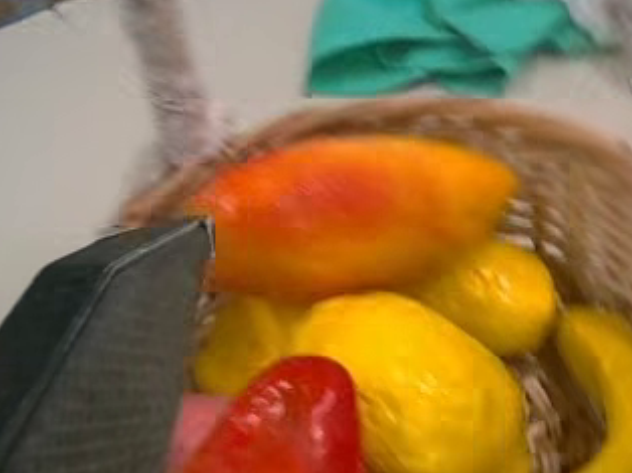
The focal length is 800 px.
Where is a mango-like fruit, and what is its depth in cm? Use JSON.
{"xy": [327, 216], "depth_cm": 23.0}
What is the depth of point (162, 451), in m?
0.084
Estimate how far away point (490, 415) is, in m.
0.222
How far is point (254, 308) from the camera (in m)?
0.245
